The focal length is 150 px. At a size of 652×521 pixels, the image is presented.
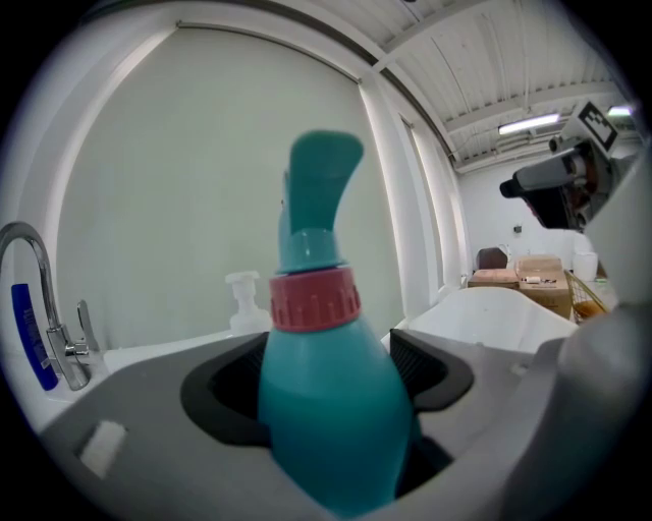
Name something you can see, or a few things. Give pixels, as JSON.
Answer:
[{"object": "teal plastic spray bottle", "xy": [328, 407]}]

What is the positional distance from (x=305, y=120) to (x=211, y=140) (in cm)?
44.1

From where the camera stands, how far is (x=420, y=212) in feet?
2.629

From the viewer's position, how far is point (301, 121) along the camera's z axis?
0.559 meters

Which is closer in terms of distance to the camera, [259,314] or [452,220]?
[259,314]

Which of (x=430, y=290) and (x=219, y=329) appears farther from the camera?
(x=430, y=290)

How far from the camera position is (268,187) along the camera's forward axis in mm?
467

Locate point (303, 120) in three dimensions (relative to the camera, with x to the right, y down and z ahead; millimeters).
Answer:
(-115, -642, 567)

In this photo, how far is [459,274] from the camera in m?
1.330

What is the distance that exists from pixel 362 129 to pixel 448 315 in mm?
1216

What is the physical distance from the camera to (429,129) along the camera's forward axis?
154.1 cm

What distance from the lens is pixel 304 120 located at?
0.570m

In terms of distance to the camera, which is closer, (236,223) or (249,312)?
(249,312)

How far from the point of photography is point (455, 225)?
1.355 m

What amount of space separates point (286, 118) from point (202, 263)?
26.15 inches

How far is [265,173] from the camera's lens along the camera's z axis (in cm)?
46.2

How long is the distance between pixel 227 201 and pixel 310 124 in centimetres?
55.0

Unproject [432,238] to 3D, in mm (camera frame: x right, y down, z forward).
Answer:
(679, -129, 882)
